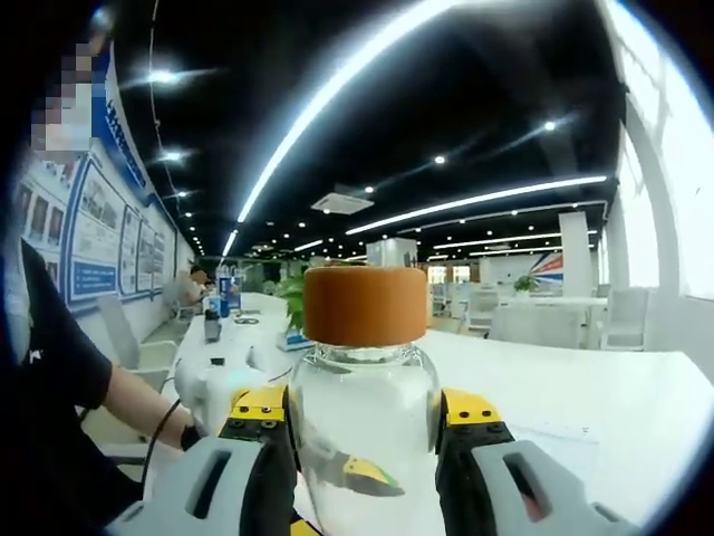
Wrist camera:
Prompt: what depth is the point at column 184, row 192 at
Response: 3.4 m.

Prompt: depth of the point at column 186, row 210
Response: The camera is 4.1 m from the point at column 186, row 210.

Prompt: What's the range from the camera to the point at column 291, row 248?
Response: Around 5.3 m.

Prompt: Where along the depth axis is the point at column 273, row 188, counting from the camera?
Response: Maybe 3.8 m.

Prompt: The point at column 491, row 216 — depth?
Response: Looks like 4.2 m.

